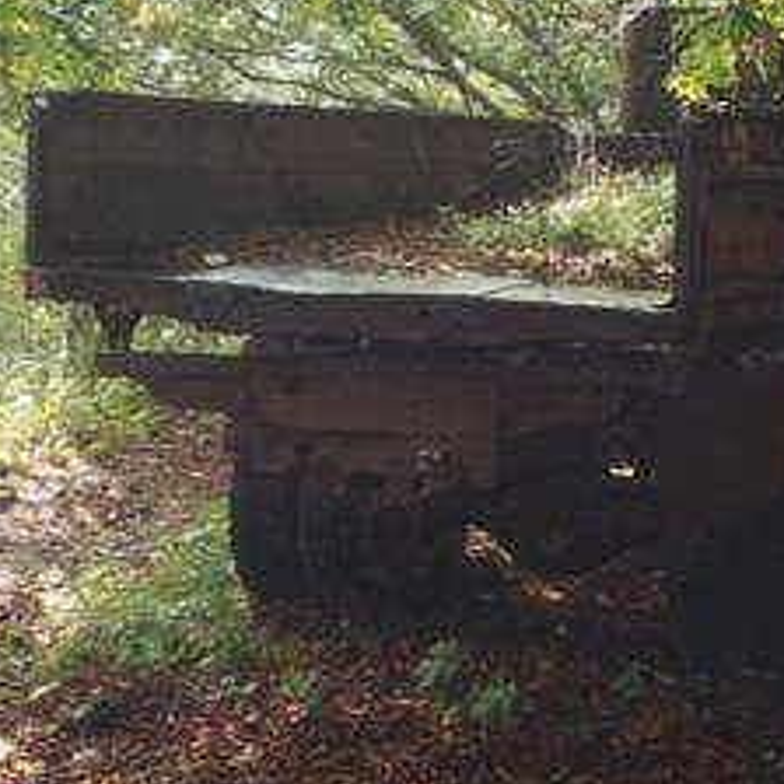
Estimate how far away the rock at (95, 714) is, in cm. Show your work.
Edge pixels: (67, 730), (123, 700)
True size ≈ 23.2 cm
Size in pixels = √((123 - 67)² + (730 - 700)²) = 64 px
Focal length ≈ 1440 px
Depth = focal length · true size / size in pixels = 1440 · 23.2 / 64 = 522.0 cm
